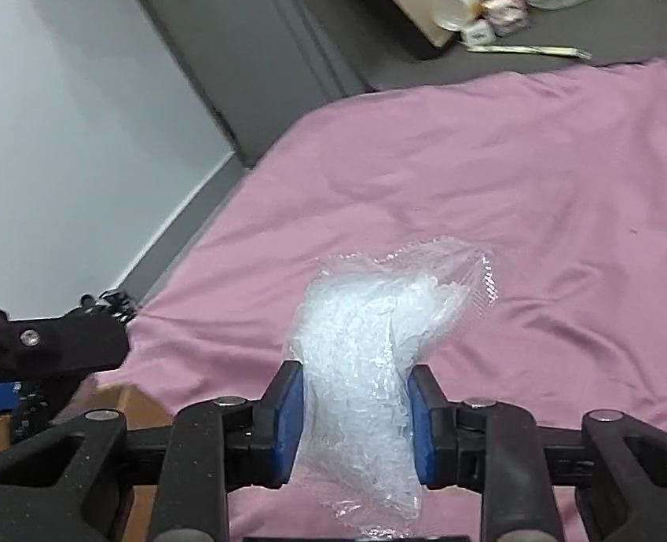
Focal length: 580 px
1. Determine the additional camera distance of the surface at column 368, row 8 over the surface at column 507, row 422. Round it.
About 64cm.
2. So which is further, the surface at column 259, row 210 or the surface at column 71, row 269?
The surface at column 71, row 269.
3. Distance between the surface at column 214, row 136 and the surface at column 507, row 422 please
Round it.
About 173cm.
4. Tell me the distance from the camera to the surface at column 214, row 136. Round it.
About 172cm.
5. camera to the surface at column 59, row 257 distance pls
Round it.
About 140cm.
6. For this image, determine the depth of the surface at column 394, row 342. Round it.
About 13cm.
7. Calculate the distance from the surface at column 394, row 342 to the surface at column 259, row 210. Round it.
About 46cm.
